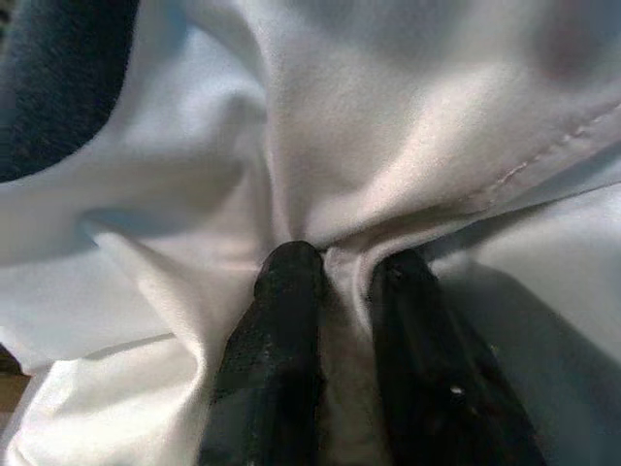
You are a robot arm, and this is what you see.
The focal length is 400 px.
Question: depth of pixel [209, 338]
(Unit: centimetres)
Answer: 7.9 cm

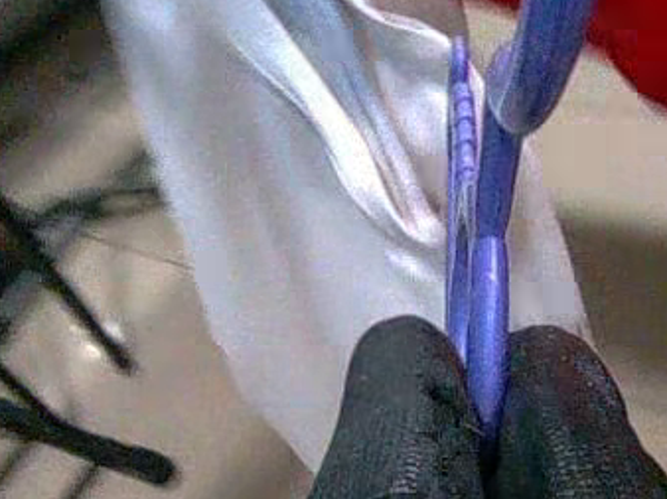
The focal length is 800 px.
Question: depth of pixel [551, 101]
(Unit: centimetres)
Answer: 6.8 cm

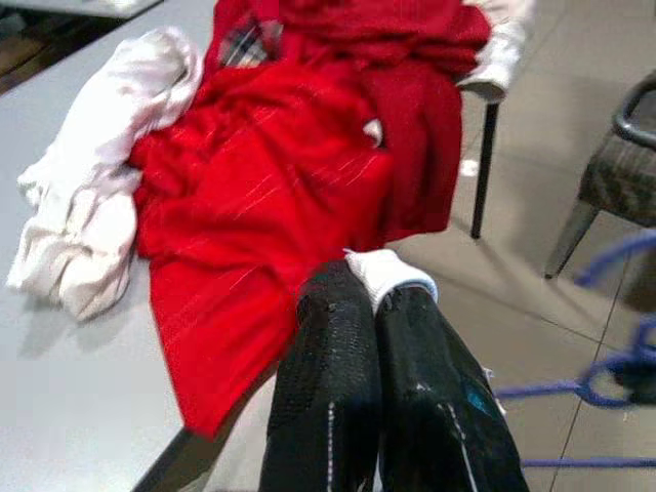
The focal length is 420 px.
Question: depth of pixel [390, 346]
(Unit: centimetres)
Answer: 6.5 cm

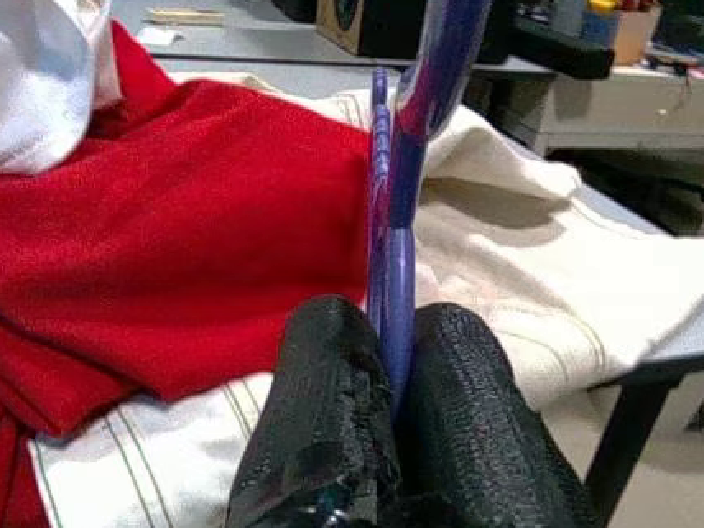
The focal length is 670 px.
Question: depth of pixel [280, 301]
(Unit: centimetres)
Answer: 29.1 cm

